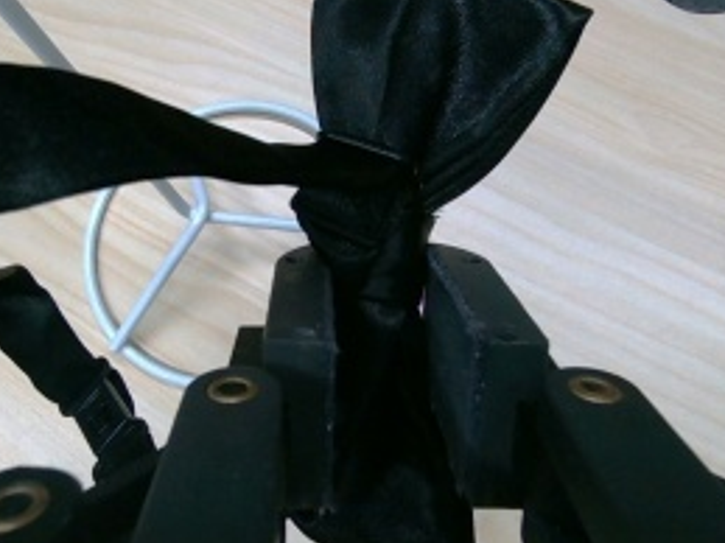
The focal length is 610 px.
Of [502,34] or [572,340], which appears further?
[572,340]

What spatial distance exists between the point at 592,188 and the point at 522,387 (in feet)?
0.700

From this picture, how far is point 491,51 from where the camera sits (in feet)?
0.294

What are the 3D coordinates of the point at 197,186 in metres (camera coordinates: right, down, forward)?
(-0.076, -0.039, 0.273)

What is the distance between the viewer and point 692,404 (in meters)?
0.240

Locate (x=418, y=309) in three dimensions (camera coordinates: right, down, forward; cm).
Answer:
(0.9, 0.6, 10.2)

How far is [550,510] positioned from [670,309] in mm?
206

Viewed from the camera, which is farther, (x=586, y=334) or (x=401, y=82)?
(x=586, y=334)

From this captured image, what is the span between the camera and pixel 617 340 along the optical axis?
249mm

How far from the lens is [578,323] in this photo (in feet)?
0.827

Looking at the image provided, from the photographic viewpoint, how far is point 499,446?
0.257ft

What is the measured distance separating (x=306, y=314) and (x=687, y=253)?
0.735 ft

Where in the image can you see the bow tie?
(438, 76)

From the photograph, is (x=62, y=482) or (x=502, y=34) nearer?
(x=62, y=482)

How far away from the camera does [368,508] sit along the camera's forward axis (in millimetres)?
95

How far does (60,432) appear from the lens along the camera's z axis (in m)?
0.257

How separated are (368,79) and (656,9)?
25.8 centimetres

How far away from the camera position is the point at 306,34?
305 millimetres
